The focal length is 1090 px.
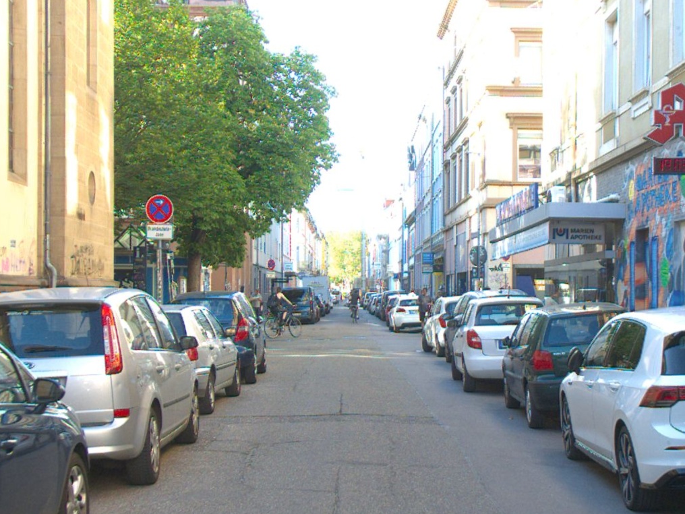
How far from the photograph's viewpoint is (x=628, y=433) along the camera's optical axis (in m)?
8.39

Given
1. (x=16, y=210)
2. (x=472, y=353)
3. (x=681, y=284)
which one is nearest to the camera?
(x=472, y=353)

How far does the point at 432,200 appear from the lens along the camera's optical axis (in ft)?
243

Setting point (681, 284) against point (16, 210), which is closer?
point (681, 284)

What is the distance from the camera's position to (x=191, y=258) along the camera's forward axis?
44.9 meters

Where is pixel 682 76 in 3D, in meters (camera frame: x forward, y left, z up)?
(19.04, -5.97, 3.01)

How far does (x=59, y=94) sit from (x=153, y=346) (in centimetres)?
1564

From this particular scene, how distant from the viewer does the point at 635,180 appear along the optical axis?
2253 cm

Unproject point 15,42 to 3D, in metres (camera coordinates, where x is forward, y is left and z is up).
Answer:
(22.46, 6.61, 4.13)

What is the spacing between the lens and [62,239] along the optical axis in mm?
23607

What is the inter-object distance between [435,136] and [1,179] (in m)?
53.4

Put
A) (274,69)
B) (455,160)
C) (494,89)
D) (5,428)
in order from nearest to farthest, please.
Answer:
(5,428), (274,69), (494,89), (455,160)

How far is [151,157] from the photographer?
28637 mm

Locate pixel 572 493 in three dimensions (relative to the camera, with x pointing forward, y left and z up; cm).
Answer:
(856, -183, -179)

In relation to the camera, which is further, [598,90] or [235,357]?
[598,90]

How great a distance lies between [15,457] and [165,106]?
965 inches

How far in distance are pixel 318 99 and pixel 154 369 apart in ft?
112

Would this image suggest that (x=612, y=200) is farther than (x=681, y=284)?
Yes

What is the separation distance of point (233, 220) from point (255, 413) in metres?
25.0

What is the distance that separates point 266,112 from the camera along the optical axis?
43034 mm

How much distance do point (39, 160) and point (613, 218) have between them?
40.9ft

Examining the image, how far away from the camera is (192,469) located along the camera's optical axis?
31.5 ft

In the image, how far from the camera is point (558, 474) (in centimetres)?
948
